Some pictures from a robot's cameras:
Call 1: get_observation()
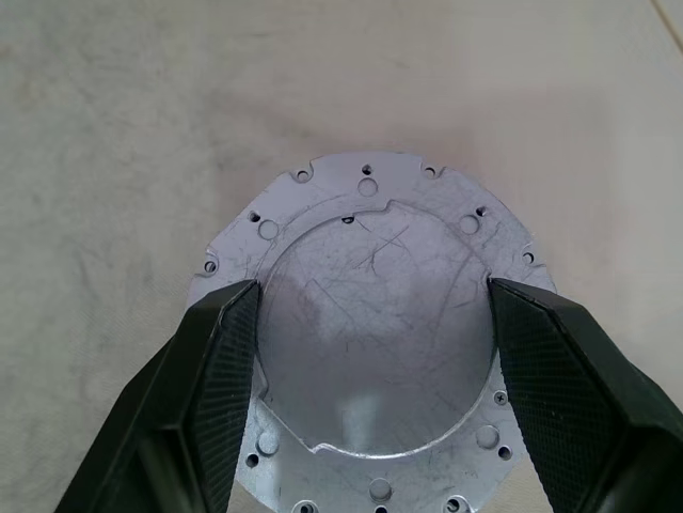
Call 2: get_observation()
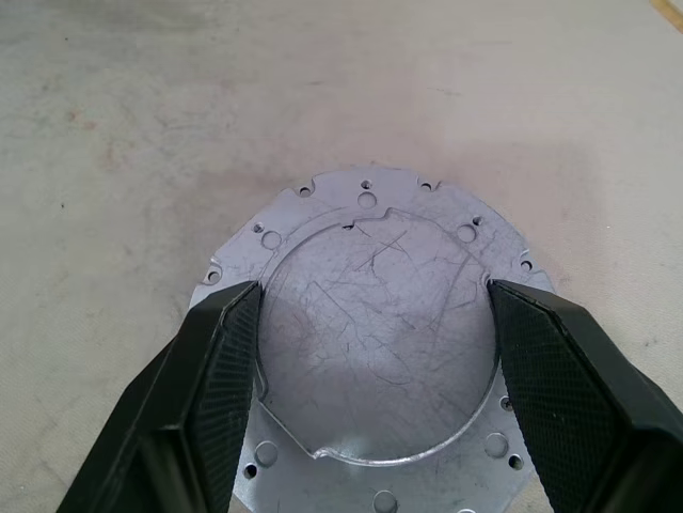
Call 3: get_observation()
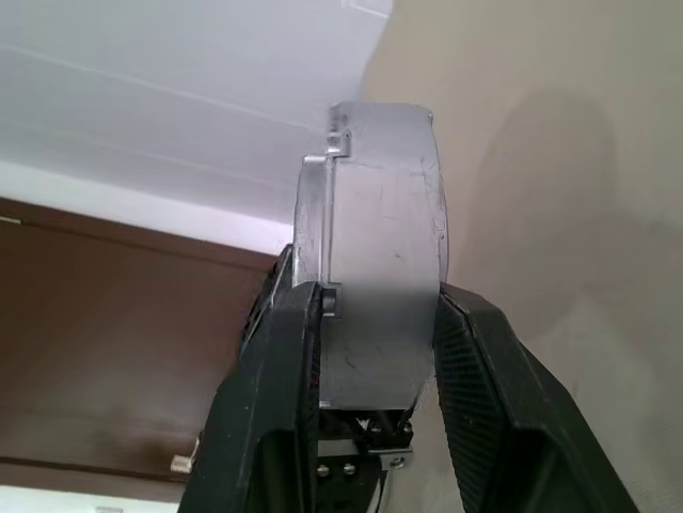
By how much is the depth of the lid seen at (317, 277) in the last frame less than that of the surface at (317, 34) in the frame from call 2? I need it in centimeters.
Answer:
8.9 centimeters.
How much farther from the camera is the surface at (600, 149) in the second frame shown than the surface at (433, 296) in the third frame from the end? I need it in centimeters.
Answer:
6.0 centimeters.
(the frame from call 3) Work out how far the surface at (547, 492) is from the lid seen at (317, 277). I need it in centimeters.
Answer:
Approx. 5.6 centimeters.
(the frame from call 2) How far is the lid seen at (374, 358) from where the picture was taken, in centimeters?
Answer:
Approx. 9.7 centimeters.
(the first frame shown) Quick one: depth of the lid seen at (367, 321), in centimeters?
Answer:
Approx. 9.8 centimeters.
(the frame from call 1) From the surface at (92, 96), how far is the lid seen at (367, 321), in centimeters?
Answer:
Approx. 13.9 centimeters.
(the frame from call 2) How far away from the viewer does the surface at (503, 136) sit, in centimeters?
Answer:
Approx. 16.2 centimeters.
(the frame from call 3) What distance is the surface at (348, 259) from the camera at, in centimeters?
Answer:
Approx. 9.0 centimeters.
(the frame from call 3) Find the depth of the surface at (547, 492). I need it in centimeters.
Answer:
Approx. 6.0 centimeters.
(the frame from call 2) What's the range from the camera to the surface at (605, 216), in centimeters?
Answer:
Approx. 14.9 centimeters.
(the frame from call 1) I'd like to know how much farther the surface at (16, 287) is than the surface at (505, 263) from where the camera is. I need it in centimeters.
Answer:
Approx. 3.6 centimeters.
